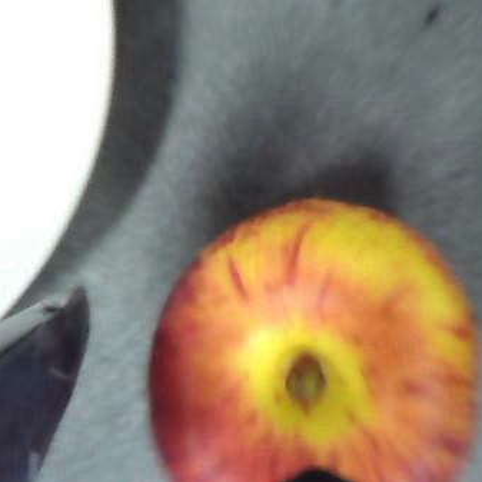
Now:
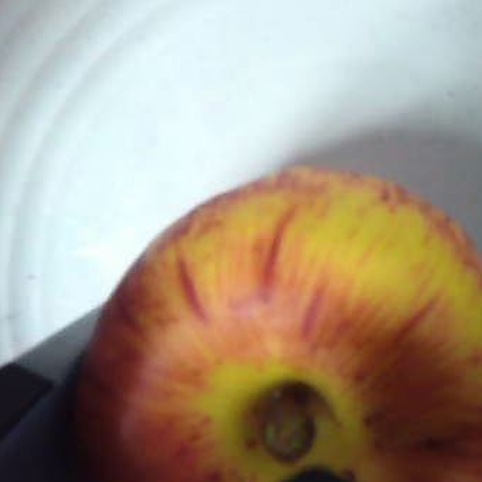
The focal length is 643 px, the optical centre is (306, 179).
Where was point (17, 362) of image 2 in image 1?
on the gripper
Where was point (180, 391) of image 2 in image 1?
moved
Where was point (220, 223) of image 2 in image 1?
moved
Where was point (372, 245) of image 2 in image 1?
moved
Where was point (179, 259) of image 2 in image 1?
moved
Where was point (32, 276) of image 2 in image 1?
out of view
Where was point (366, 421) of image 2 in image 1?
moved
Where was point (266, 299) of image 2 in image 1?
moved
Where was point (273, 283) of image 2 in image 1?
moved
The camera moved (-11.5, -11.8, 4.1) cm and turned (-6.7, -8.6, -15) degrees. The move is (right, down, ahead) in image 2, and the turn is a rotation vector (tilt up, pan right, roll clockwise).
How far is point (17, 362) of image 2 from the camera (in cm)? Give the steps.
Same point in image 1: it moves with the camera, so can't triangulate
Depth ≈ 9.6 cm
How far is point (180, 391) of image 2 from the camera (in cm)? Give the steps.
Same point in image 1: it moved, so can't triangulate
Depth ≈ 8.0 cm
